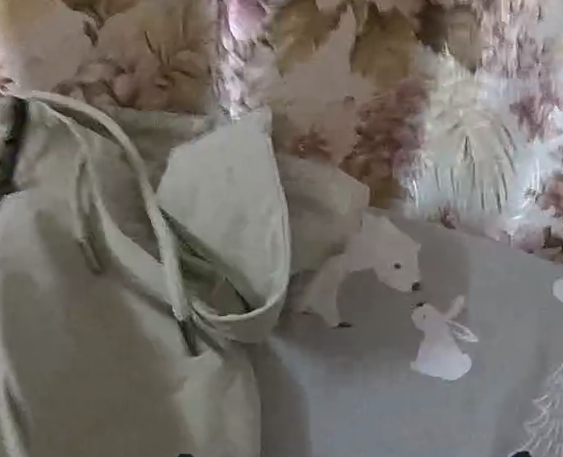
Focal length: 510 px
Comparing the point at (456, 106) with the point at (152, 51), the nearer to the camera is the point at (456, 106).
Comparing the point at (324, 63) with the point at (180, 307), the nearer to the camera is the point at (180, 307).
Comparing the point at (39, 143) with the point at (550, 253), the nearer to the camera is the point at (39, 143).
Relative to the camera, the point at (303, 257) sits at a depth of 25 cm.
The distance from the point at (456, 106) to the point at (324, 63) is 11 cm.
